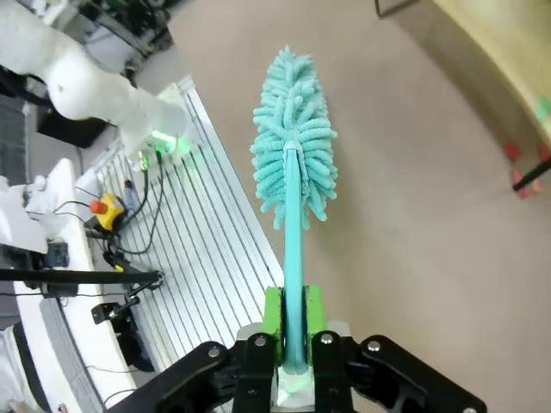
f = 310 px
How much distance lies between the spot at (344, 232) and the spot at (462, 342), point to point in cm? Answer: About 25.9 centimeters.
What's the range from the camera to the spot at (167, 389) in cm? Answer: About 8.0 centimeters.
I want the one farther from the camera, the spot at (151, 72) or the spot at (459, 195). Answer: The spot at (151, 72).
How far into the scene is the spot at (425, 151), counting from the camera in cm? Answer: About 44.4 centimeters.
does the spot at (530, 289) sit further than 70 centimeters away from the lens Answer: No.
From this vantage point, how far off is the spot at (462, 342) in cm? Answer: About 38.4 centimeters.
